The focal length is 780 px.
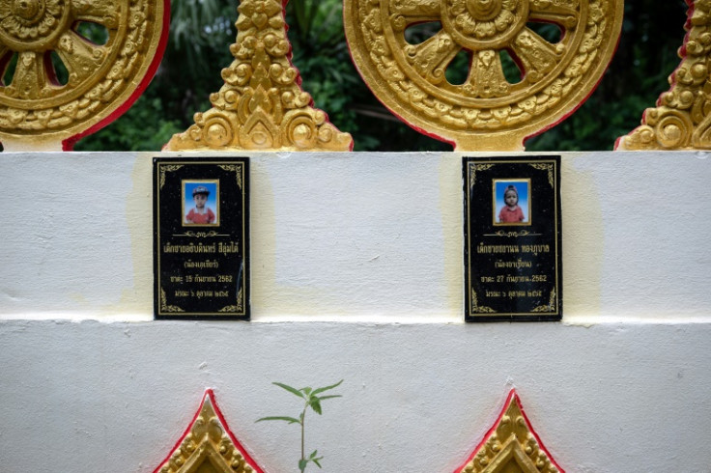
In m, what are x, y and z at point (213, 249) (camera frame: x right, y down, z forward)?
(-0.75, 0.07, 4.09)

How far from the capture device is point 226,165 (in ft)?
13.5

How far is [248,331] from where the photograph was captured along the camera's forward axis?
4070 millimetres

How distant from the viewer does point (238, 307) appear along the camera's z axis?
4078 mm

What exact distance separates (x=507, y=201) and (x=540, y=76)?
0.75 m

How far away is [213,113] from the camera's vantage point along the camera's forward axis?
166 inches

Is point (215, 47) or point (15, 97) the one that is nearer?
point (15, 97)

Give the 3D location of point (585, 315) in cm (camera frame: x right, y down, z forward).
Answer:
(121, 41, 407)

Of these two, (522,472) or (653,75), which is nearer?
(522,472)

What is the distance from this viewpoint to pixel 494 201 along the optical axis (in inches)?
159

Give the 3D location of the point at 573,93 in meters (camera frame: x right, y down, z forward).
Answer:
(1.19, -0.78, 4.23)

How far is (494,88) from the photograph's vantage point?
4.23 metres

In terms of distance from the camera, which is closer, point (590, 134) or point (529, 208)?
point (529, 208)

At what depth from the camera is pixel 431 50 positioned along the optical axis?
13.9 ft

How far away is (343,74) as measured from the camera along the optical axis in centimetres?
1066

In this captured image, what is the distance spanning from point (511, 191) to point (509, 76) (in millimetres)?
6037

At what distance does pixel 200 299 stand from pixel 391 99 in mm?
1504

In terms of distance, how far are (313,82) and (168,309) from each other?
21.9 ft

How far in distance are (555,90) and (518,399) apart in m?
1.67

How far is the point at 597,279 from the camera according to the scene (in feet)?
13.3

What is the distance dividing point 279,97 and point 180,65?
7.59 m
